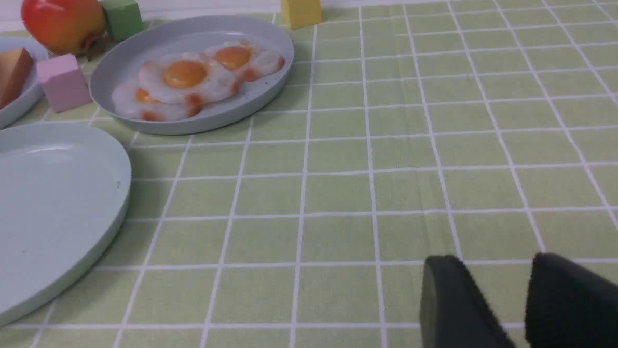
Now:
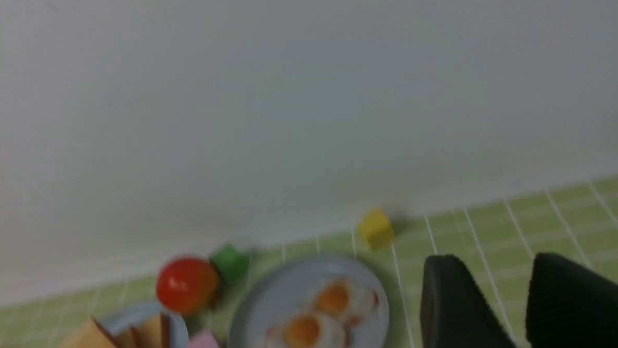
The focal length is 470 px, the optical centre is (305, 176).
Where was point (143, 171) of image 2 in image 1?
out of view
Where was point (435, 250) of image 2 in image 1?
[360, 34]
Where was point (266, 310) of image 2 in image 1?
[151, 59]
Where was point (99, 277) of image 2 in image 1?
out of view
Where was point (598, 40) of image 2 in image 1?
out of view
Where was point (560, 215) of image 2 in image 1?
[503, 16]
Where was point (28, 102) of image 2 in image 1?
out of view
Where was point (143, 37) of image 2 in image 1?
out of view
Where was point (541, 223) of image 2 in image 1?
[482, 20]
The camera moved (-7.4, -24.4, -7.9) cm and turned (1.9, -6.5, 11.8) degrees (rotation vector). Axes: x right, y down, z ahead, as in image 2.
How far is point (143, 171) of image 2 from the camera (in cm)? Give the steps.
Match in image 1: out of view, so can't triangulate
Depth ≈ 58.8 cm
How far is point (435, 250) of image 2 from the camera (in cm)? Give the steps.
Match in image 1: (360, 34)
Lens distortion: small
Without the rotation = (360, 34) rotated by (-1.9, 6.5, -11.8) degrees = (385, 35)
Parallax in y = 35 − 250 = -215 px
Pixels from centre = 35 − 176 = -141 px
Depth = (focal length × move down − pixels from centre × move ahead) ÷ parallax = (470 × (-24.4) − (-141) × (-7.9)) ÷ (-215) = (-11468 − 1113.9) ÷ (-215) = -12581.9 ÷ (-215) = 58.5 cm
